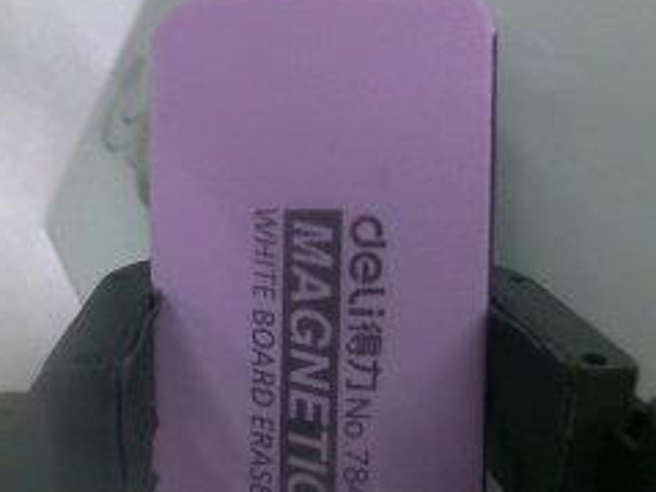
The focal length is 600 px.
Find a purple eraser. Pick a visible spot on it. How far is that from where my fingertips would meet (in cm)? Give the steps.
Where the fingertips would meet: pixel (304, 303), depth: about 11.2 cm
Purple eraser: pixel (325, 83), depth: about 7.8 cm
Forward = object depth - fingertip depth = 7.8 - 11.2 = -3.4 cm
Right of the fingertips: about 0.0 cm
Down from the fingertips: about -3.1 cm
Distance = sqrt(forward^2 + right^2 + down^2) = sqrt((-3.4)^2 + 0.0^2 + (-3.1)^2) = 4.6 cm
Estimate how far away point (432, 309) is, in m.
0.076
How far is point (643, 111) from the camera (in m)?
0.098
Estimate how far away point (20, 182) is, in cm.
22.9
